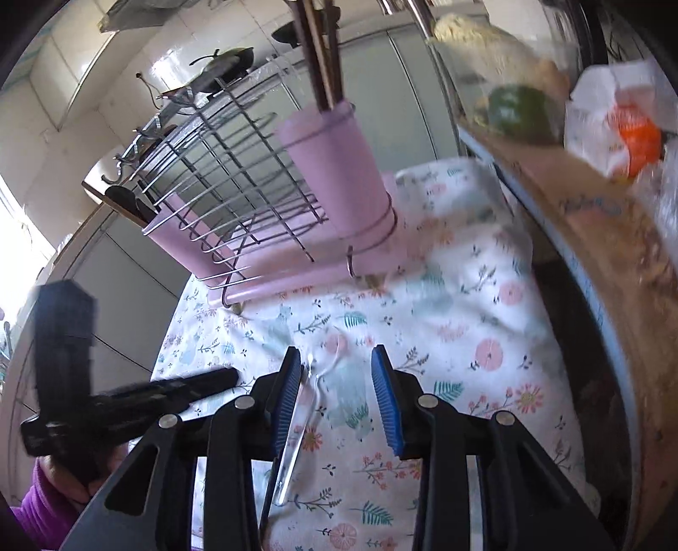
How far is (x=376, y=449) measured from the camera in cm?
15.9

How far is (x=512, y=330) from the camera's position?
156mm

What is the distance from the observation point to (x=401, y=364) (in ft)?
0.64

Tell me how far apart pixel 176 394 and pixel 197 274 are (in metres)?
0.21

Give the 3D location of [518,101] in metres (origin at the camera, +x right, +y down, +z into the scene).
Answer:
(0.230, -0.237, 0.206)

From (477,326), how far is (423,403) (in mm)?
127

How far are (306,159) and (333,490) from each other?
24.1 centimetres

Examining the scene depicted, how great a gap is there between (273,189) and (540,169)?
986 mm

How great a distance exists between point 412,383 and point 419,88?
37.25 inches

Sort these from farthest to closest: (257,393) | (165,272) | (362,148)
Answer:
(165,272) > (362,148) > (257,393)

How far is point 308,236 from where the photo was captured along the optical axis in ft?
0.95

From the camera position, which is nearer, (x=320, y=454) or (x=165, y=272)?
(x=320, y=454)

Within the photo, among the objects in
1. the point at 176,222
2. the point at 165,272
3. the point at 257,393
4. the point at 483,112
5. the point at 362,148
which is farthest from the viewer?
the point at 165,272

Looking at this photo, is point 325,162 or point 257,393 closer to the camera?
point 257,393

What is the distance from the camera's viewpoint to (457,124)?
14.58 inches

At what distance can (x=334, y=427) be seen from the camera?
18.5 cm

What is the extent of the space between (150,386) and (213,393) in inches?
2.10

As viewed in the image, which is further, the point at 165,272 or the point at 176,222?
the point at 165,272

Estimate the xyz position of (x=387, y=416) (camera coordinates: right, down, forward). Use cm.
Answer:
(1.8, 4.6, 8.4)

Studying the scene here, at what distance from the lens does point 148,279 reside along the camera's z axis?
34.42 inches

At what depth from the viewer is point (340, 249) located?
25.2 centimetres

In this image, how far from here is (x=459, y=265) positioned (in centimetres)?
22.1

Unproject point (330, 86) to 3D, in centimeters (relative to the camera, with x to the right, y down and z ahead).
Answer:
(-0.4, -12.9, 13.0)
